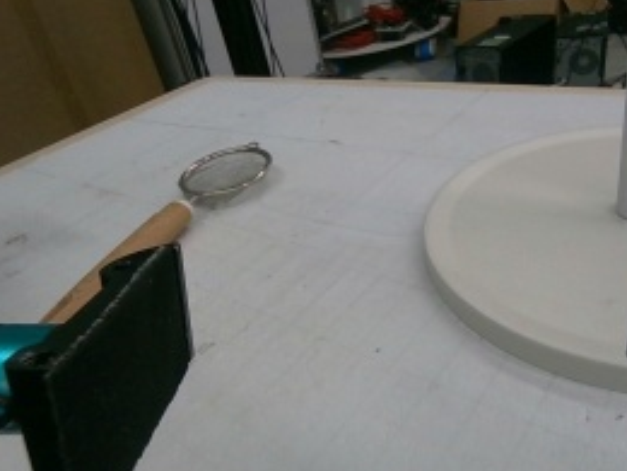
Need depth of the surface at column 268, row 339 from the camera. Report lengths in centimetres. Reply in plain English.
Measured from the camera, the surface at column 268, row 339 is 24.8 cm away.
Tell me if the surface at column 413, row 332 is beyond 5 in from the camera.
Yep
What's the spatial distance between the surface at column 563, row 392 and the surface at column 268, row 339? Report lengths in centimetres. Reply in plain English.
A straight line from the surface at column 563, row 392 to the surface at column 268, row 339 would be 12.9 cm long.
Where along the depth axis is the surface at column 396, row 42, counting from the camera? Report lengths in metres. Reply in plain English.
The surface at column 396, row 42 appears at a camera distance of 2.658 m.
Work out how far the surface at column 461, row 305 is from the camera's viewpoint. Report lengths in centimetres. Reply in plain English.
Along the camera's viewing axis, the surface at column 461, row 305 is 22.2 cm out.
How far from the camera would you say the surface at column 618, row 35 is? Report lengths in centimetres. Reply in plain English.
From where the picture was taken, the surface at column 618, row 35 is about 231.5 cm away.
